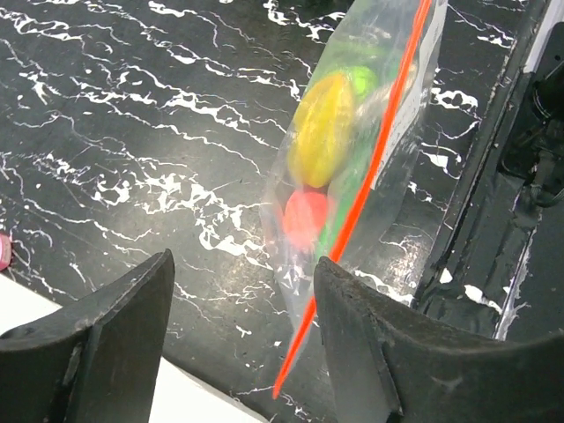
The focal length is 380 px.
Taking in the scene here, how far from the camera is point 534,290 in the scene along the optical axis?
374 millimetres

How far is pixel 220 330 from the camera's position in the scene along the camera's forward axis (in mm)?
363

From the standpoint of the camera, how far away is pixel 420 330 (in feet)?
0.259

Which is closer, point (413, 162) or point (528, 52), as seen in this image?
point (413, 162)

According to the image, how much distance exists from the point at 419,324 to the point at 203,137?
1.225 feet

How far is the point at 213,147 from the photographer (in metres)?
0.418

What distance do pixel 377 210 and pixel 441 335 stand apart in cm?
33.0

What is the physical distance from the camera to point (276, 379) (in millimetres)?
351

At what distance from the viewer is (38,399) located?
5.4cm

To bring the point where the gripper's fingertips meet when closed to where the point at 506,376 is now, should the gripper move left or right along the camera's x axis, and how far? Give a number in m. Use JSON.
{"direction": "right", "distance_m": 0.042}

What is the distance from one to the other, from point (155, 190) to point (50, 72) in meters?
0.217

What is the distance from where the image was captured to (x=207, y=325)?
14.33 inches

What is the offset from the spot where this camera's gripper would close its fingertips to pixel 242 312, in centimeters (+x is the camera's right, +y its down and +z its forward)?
(-2.3, 7.8, 22.0)

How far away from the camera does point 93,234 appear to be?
389 mm

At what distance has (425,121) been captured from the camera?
0.427 meters

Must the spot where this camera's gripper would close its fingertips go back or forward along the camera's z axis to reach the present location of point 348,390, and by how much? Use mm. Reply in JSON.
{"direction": "back", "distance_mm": 47}

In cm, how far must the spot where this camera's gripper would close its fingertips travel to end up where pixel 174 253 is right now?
25.6

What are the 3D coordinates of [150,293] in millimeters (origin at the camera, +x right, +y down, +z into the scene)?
(-41, 25, 113)

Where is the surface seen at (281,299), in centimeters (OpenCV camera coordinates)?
(-0.1, 8.5, 37.2)

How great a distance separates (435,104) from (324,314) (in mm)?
371

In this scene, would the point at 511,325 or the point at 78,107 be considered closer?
the point at 511,325

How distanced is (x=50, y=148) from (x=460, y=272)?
460 millimetres

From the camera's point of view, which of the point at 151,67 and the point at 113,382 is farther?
the point at 151,67

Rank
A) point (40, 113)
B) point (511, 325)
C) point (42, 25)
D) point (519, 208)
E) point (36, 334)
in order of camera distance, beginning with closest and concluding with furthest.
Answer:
point (36, 334) → point (511, 325) → point (519, 208) → point (40, 113) → point (42, 25)

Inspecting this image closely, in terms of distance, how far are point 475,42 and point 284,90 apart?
22.6 centimetres

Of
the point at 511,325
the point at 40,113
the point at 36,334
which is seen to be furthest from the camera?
the point at 40,113

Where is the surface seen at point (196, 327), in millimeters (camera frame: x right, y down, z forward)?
(-84, 113, 364)
